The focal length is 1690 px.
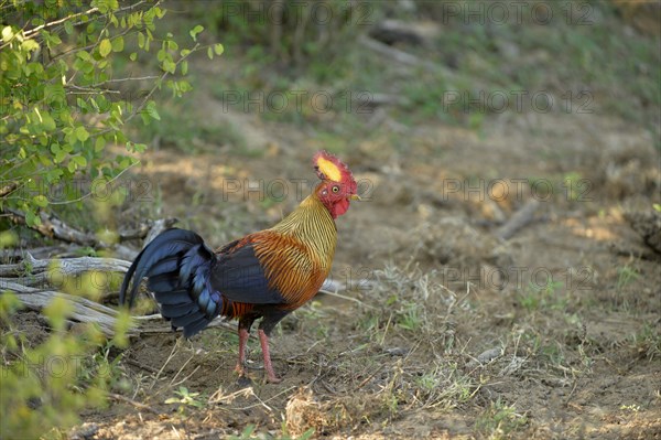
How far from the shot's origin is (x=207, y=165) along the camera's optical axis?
55.8ft

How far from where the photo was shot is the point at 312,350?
10781 mm

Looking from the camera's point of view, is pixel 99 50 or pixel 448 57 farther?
pixel 448 57

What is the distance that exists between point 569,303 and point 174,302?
5135mm

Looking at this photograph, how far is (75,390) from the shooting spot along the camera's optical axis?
28.6 ft

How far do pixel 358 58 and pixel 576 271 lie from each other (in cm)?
880

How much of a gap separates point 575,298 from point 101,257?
432 centimetres

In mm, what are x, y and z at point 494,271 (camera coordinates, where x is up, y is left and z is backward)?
(-437, -1382, -14305)

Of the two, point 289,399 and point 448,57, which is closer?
point 289,399

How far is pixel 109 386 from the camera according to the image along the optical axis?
898 centimetres

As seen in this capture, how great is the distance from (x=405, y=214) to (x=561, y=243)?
1.61 meters

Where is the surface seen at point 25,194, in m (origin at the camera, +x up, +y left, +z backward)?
(0.14, 1.74, -9.66)

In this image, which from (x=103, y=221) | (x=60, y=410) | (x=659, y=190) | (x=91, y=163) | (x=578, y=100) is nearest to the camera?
(x=60, y=410)

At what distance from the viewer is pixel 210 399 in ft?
28.9

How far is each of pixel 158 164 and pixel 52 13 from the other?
6.71 meters

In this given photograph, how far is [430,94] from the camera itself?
22172 millimetres

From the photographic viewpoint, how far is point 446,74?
23156 millimetres

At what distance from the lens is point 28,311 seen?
32.0 ft

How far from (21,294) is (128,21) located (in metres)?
1.78

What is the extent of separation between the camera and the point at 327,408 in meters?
8.80

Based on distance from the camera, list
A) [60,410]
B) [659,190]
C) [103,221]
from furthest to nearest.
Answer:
[659,190] > [103,221] > [60,410]

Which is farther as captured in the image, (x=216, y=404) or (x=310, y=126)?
(x=310, y=126)

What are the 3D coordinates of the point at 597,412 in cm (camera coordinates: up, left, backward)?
(-108, -150, -950)
